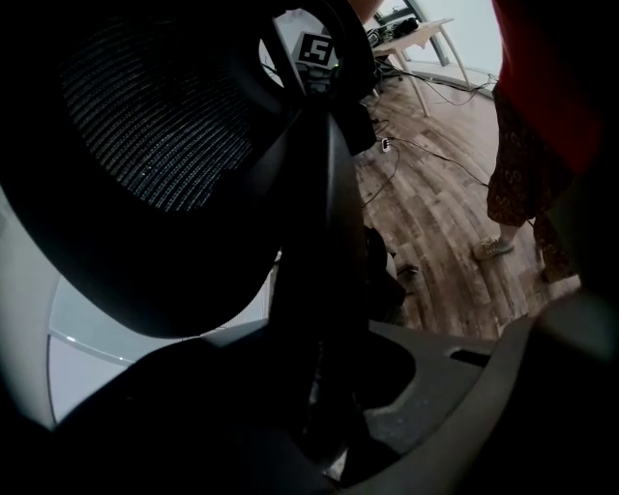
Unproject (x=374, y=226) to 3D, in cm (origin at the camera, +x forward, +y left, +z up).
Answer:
(107.7, -51.6, 15.6)

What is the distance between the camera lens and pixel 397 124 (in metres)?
1.13

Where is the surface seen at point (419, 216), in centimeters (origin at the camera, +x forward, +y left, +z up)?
(83.0, -73.9, 20.5)

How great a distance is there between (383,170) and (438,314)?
118.8cm

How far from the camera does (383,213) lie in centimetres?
104.8

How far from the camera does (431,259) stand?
2.327 ft

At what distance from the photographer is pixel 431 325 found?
0.59 m

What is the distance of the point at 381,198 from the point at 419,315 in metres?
0.90

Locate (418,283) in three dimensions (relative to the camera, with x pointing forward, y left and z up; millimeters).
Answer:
(730, -646, -220)

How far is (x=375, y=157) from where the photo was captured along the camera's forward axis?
4.095ft

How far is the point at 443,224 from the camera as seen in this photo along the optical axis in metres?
0.70

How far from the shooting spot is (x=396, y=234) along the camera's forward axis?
0.93 meters

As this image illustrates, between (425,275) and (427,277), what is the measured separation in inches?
0.97

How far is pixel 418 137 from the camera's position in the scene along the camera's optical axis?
36.51 inches

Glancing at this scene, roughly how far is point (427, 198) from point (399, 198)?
202 millimetres

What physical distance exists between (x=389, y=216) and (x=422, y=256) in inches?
15.42

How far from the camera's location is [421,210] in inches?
32.59
